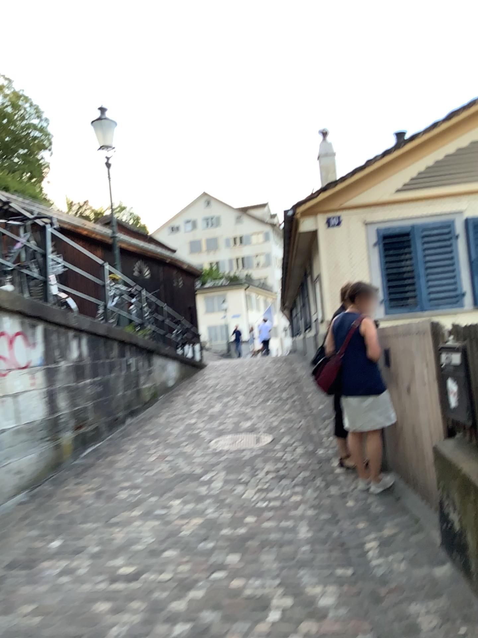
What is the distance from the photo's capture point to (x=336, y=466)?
15.1 ft

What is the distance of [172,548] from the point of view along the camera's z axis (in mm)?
3240

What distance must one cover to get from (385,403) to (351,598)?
69.1 inches

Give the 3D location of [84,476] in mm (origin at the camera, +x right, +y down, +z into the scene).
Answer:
(-1428, 1526, 4926)

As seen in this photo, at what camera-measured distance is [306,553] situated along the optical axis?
3.07 meters

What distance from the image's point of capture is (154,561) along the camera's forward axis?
121 inches

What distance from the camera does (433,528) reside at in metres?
3.10

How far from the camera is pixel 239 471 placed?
4.70 metres

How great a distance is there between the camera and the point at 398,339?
3.75 metres

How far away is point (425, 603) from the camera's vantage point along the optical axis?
2.43 metres

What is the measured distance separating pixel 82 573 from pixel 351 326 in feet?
8.08

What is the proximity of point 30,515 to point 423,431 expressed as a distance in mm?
2881

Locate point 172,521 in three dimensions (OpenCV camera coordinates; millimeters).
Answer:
(-460, 1451, 3678)

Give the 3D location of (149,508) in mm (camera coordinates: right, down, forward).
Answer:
(-661, 1465, 3949)

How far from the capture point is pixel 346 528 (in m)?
3.35

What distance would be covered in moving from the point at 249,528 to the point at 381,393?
1416mm
